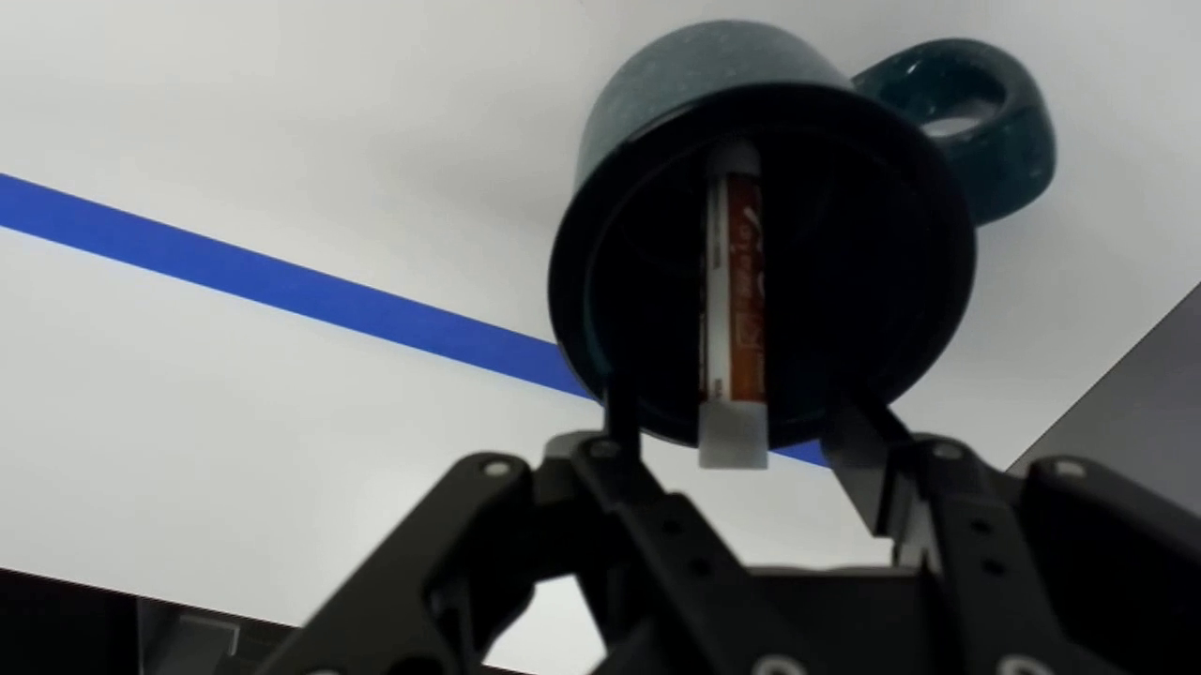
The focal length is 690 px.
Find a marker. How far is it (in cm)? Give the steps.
Position in the image: (733, 291)
Endpoints: (733, 149), (733, 469)
Span in pixels = 469 - 149 = 320 px
Actual span: about 8.9 cm
Depth = focal length * actual span / span in pixels = 690 * 8.9 / 320 = 19.2 cm
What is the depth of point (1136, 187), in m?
0.241
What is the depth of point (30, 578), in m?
0.709
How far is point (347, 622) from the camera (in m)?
0.084
